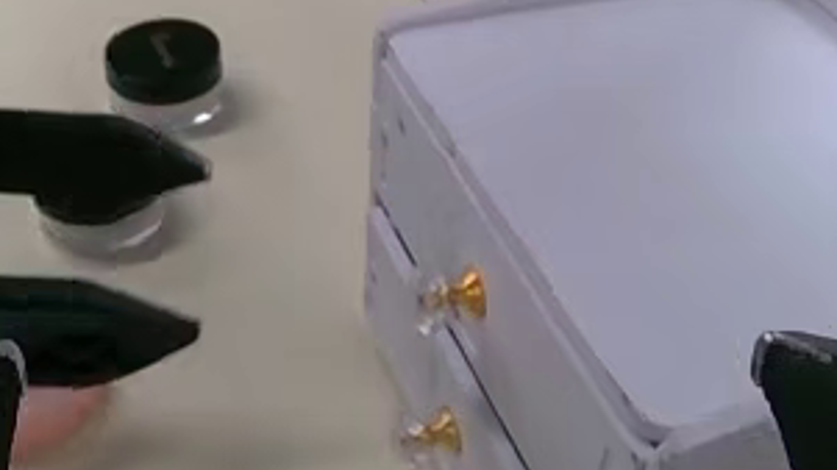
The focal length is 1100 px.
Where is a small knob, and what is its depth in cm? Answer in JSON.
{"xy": [457, 296], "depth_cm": 28.2}
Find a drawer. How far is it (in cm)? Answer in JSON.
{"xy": [582, 451], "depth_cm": 24.1}
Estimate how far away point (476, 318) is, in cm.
28.4
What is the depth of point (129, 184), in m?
0.340
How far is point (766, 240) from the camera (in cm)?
25.1
